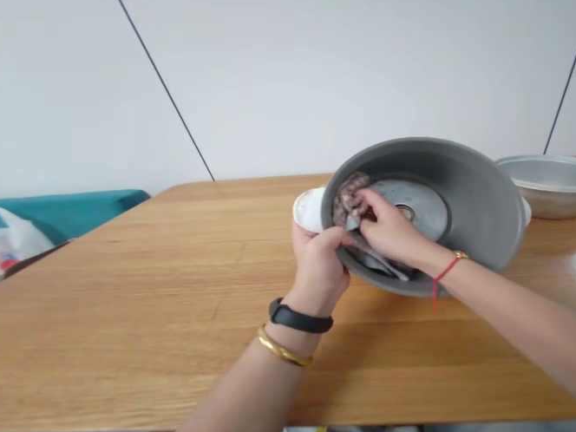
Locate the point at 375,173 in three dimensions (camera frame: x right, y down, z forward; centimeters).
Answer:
(13.4, -8.7, 39.4)

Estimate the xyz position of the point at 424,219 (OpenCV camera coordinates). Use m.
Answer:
(0.201, 0.010, 0.365)

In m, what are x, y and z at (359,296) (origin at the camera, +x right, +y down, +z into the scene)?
(0.113, 0.168, 0.427)

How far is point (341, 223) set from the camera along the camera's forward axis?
30.4 centimetres

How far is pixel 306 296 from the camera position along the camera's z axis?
271 mm

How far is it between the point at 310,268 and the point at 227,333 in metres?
0.226

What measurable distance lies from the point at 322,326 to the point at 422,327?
0.151 m

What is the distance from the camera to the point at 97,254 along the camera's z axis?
2.400 ft

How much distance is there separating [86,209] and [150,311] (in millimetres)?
863

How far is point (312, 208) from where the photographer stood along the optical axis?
11.98 inches

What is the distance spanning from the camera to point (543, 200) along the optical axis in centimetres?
41.0

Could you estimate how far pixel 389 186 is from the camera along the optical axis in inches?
14.76

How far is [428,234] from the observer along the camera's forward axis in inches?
14.50

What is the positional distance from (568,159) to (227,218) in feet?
2.812

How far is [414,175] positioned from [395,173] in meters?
0.031

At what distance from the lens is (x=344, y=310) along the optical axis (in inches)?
15.88

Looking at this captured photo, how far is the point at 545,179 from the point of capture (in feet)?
1.509
